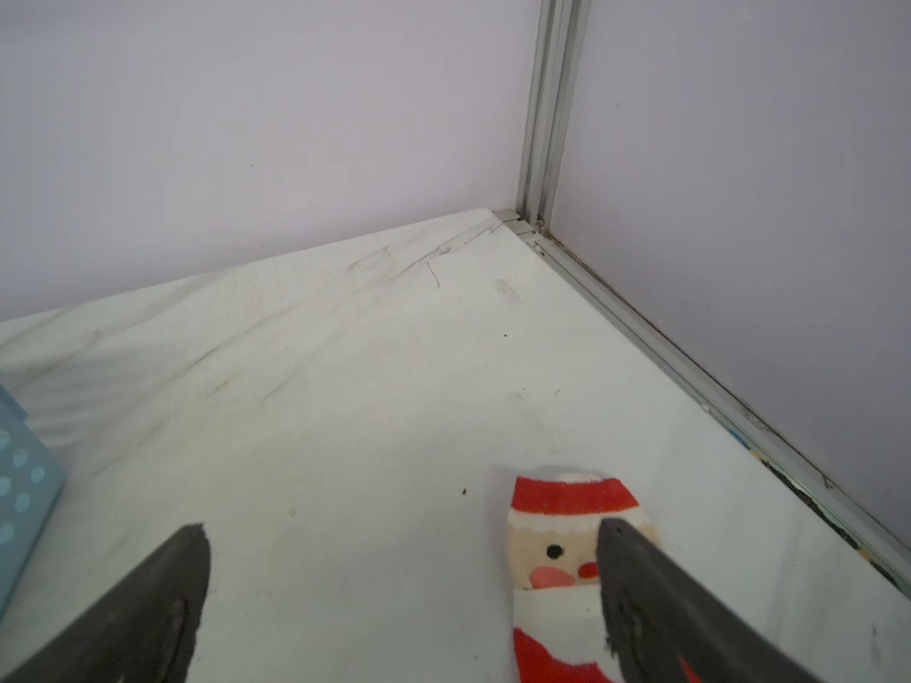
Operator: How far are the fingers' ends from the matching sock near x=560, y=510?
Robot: 14 centimetres.
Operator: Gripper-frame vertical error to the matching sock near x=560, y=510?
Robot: 9 centimetres down.
